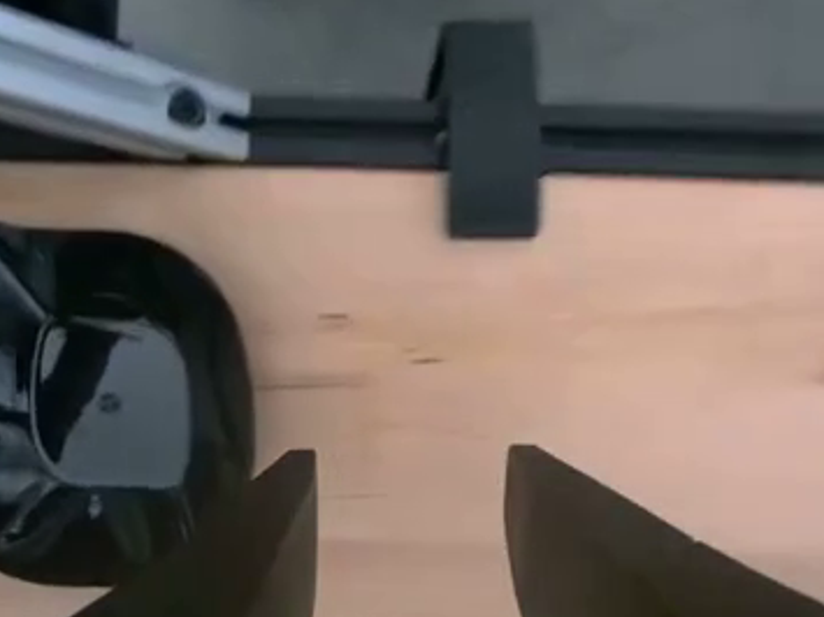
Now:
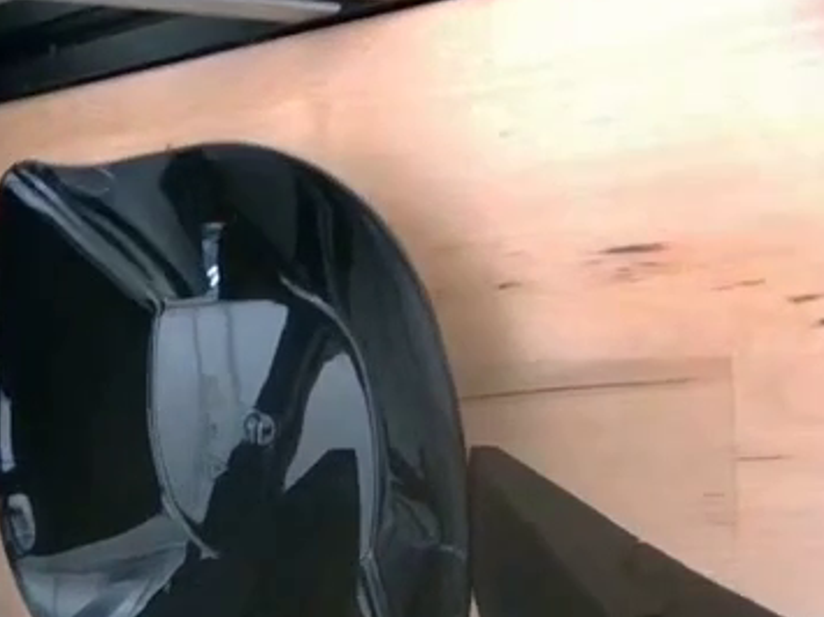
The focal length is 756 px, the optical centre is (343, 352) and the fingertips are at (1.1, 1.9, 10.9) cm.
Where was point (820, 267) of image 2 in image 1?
[416, 335]
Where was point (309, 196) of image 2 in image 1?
[174, 268]
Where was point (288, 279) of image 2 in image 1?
[147, 316]
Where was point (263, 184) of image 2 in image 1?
[141, 259]
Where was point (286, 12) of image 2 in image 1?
[151, 154]
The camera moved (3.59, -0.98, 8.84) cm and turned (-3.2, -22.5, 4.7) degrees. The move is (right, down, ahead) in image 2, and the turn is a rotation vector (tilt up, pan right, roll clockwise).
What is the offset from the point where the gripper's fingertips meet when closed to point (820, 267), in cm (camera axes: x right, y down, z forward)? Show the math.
Same point in image 1: (416, 335)
Lens distortion: small
Corrected for the turn = (416, 335) rotated by (3.2, 22.5, -4.7) degrees = (742, 267)
Disparity in x = 742 − 820 = -78 px
Pixels from centre = 742 − 343 = 399 px
Depth = (focal length × move right − pixels from centre × move ahead) / disparity = (756 × 3.59 − 399 × 8.84) / (-78) = (2714.04 − 3527.16) / (-78) = -813.12 / (-78) = 10.4 cm
Right of the camera = (x − centre x) × depth / focal length = (820 − 343) × 10.4 / 756 = 6.6 cm
Down from the camera = (y − centre y) × depth / focal length = (267 − 352) × 10.4 / 756 = -1.2 cm
From the fingertips = (right, down, depth) − fingertips = (6.6, -1.2, 10.4) − (1.1, 1.9, 10.9) = (5.5, -3.1, -0.5) cm
Between the fingers? no
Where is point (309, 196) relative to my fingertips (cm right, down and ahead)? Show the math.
Same point in image 1: (174, 268)
Lens distortion: small
Corrected for the turn = (174, 268) rotated by (3.2, 22.5, -4.7) degrees = (466, 227)
Disparity in x = 466 − 309 = 157 px
Pixels from centre = 466 − 343 = 123 px
Depth = (focal length × move right − pixels from centre × move ahead) / disparity = (756 × 3.59 − 123 × 8.84) / 157 = (2714.04 − 1087.32) / 157 = 1626.72 / 157 = 10.4 cm
Right of the camera = (x − centre x) × depth / focal length = (309 − 343) × 10.4 / 756 = -0.5 cm
Down from the camera = (y − centre y) × depth / focal length = (196 − 352) × 10.4 / 756 = -2.1 cm
From the fingertips = (right, down, depth) − fingertips = (-0.5, -2.1, 10.4) − (1.1, 1.9, 10.9) = (-1.6, -4.0, -0.5) cm
Between the fingers? no
